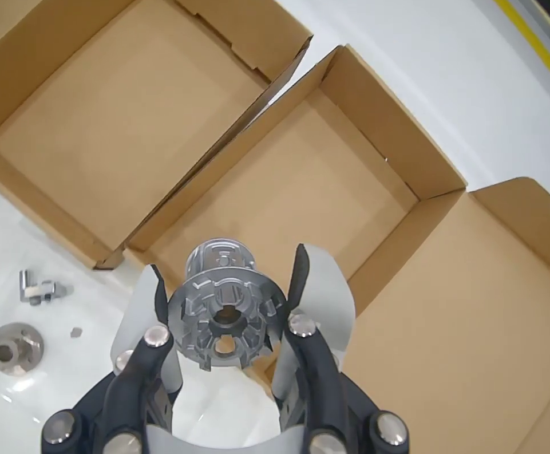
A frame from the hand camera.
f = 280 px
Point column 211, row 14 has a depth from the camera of 32.7 cm.
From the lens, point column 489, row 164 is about 46.8 cm away.
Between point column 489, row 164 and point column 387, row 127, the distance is 22.7 cm.
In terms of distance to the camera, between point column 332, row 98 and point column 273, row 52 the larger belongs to point column 332, row 98.
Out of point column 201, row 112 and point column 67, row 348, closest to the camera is point column 67, row 348.
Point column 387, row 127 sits 36.2 cm from the camera.
